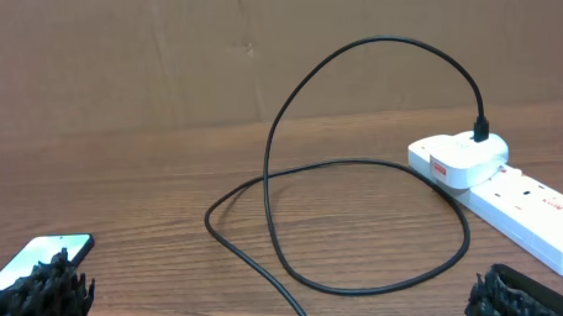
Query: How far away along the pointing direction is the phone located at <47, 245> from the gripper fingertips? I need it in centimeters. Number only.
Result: 26.0
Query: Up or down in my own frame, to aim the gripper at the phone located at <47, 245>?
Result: down
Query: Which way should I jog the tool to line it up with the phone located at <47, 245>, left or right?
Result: left
